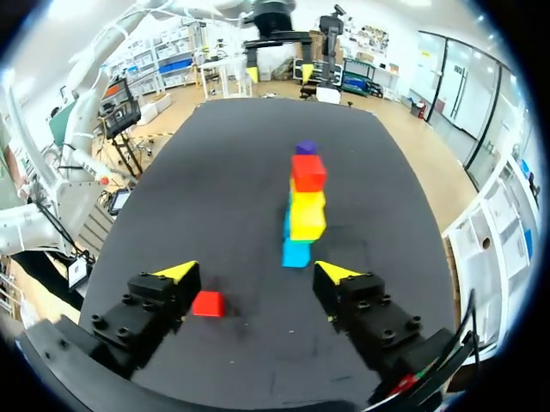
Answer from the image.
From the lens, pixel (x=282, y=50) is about 280.6 cm away.
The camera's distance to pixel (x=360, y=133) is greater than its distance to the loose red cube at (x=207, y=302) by 27.6 cm.
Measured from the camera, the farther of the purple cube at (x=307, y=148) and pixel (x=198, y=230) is the purple cube at (x=307, y=148).
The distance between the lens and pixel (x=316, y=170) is 17.8 cm.
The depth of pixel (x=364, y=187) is 32.0 cm.
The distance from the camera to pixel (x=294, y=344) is 16.5 cm.
